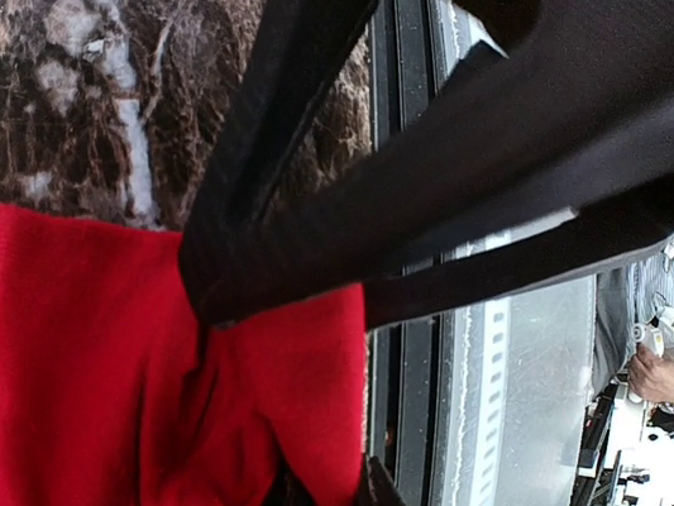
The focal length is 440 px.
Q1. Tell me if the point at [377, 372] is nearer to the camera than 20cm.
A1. Yes

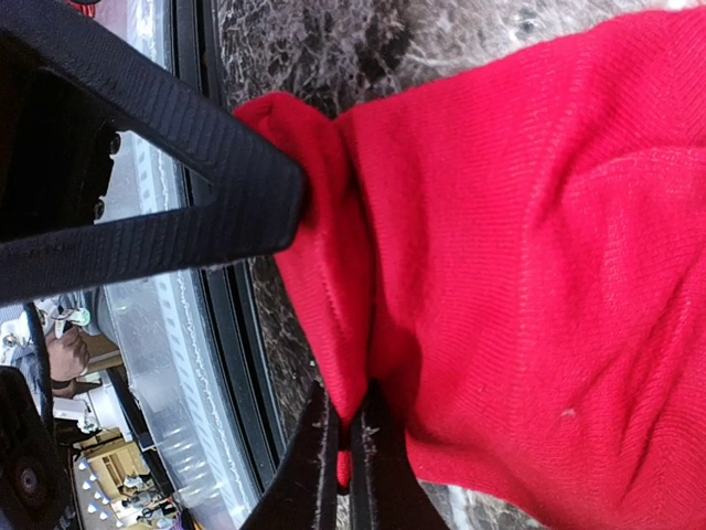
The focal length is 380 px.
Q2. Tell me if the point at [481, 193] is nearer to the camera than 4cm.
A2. No

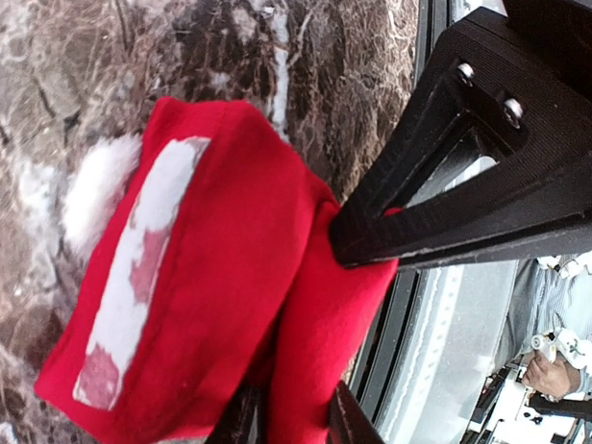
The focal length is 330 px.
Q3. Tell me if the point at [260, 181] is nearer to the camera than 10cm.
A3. Yes

